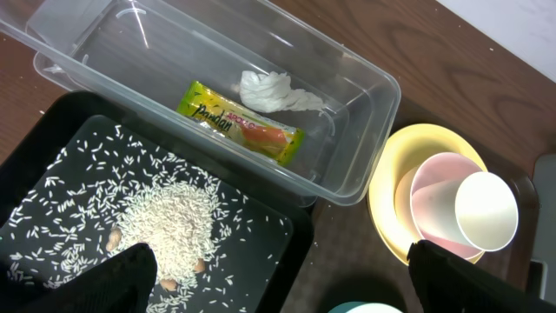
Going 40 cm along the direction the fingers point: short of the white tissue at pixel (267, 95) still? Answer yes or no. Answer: No.
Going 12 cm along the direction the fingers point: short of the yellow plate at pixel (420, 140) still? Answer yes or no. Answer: Yes.
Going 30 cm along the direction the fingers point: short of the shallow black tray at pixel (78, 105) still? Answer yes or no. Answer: No.
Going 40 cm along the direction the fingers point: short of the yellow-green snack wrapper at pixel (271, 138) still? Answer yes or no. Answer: No.
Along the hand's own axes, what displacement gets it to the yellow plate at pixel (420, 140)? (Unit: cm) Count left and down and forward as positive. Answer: -18.2, +7.0, +26.9
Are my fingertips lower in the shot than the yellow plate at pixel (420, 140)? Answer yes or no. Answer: Yes.
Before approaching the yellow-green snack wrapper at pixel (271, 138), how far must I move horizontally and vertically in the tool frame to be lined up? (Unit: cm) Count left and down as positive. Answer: +1.0, +4.6
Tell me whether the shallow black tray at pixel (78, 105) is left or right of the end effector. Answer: left
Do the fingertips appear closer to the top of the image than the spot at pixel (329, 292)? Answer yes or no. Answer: Yes.
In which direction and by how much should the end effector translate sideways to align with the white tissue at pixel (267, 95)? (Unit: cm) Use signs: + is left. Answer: +1.4
